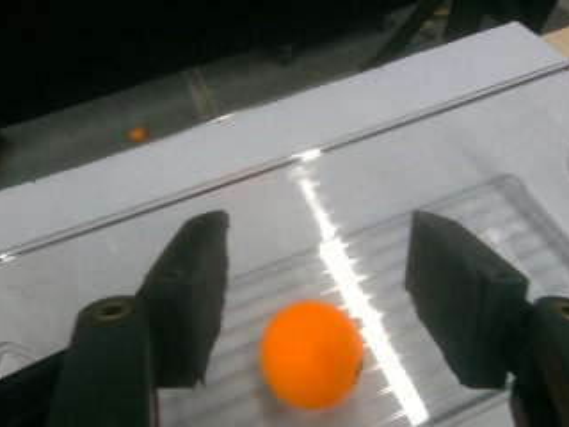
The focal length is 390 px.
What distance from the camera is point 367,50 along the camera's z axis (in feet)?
4.572

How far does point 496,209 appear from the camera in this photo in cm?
21.0

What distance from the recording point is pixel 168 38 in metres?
1.055

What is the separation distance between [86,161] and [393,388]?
1.236 metres

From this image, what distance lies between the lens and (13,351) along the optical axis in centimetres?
13.7

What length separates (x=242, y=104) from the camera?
128.0cm

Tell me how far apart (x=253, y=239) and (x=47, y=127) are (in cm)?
135.2

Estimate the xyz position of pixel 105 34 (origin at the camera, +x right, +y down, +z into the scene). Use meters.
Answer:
(-0.453, -0.454, 0.974)

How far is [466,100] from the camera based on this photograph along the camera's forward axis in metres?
0.157

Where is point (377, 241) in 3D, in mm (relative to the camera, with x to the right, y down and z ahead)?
(49, 15, 203)

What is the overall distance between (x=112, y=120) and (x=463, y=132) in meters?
1.307

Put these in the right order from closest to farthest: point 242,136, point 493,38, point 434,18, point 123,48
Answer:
point 242,136, point 493,38, point 123,48, point 434,18

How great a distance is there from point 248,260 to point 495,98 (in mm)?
136

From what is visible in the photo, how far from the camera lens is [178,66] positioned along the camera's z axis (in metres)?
1.167

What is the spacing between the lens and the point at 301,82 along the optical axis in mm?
1321

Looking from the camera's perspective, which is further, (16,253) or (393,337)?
(393,337)

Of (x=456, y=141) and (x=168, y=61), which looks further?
(x=168, y=61)
